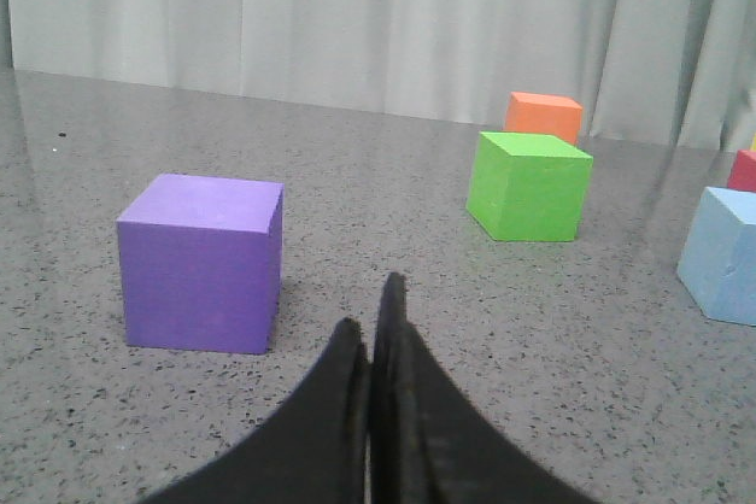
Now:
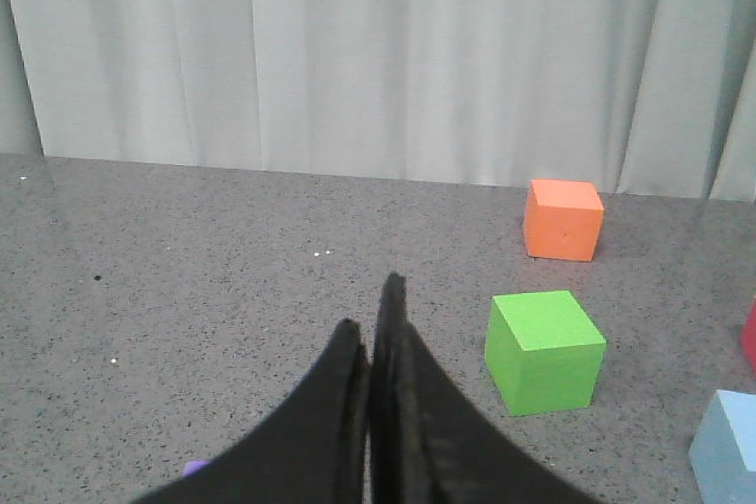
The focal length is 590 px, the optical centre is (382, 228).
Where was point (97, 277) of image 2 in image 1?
[61, 134]
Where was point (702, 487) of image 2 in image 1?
[694, 286]
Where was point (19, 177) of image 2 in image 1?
out of view
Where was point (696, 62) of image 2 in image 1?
[665, 0]
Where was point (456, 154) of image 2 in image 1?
[435, 89]
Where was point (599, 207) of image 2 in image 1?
[578, 106]
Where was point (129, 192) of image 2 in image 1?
[100, 94]
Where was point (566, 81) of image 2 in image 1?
[544, 16]
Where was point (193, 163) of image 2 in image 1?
[169, 85]
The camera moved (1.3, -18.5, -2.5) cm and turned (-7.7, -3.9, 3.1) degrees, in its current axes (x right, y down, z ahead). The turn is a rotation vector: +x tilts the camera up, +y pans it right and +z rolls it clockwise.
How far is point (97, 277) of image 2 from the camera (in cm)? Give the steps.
In image 1: (61, 134)
Lens distortion: small
With the camera's turn undone = (61, 134) rotated by (7.7, 3.9, -3.1) degrees = (96, 72)
Shift in y = 72 - 277 = -205 px
Pixels from centre = 72 - 228 = -156 px
Depth = (focal length · move down - pixels from centre · move ahead) / shift = (590 · (-18.5) - (-156) · (-2.5)) / (-205) = (-10915 - 390) / (-205) = -11305 / (-205) = 55.1 cm
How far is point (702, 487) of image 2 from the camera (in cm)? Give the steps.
In image 1: (694, 286)
Lens distortion: small
With the camera's turn undone = (694, 286) rotated by (7.7, 3.9, -3.1) degrees = (747, 189)
Shift in y = 189 - 487 = -298 px
Pixels from centre = 189 - 228 = -39 px
Depth = (focal length · move down - pixels from centre · move ahead) / shift = (590 · (-18.5) - (-39) · (-2.5)) / (-298) = (-10915 - 97.5) / (-298) = -11012.5 / (-298) = 37.0 cm
